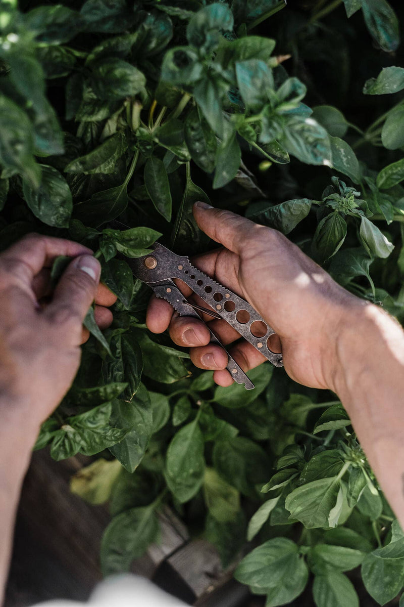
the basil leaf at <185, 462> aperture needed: 3.2 centimeters.
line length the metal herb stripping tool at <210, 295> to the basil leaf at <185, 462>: 15.9 centimeters.
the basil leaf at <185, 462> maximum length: 6.7 centimeters.
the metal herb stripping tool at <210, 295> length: 15.9 centimeters.
